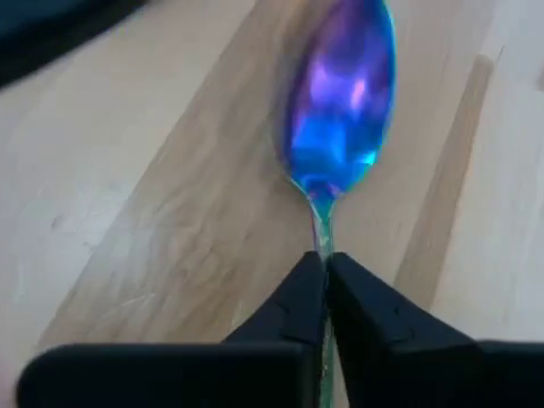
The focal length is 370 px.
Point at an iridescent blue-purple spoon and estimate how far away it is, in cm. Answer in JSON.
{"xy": [341, 96], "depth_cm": 12.3}
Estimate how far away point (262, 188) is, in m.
0.13
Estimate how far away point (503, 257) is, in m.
0.14
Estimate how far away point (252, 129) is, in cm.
13.3
